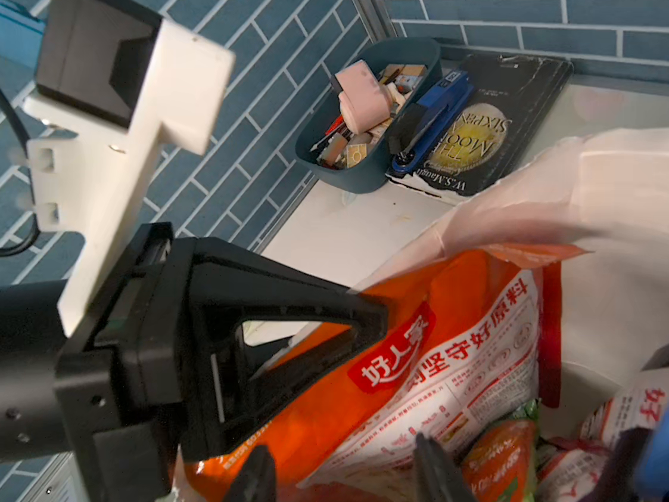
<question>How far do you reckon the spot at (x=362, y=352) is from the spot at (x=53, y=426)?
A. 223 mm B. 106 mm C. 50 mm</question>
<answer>B</answer>
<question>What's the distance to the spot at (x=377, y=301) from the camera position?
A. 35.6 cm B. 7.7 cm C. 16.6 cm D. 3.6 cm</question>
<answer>C</answer>
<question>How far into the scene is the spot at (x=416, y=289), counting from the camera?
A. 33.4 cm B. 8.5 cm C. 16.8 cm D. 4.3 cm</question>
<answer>C</answer>
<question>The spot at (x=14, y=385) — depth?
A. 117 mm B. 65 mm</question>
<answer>A</answer>
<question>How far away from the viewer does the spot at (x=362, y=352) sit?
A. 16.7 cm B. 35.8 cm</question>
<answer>A</answer>
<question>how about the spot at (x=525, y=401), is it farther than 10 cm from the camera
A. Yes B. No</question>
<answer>A</answer>
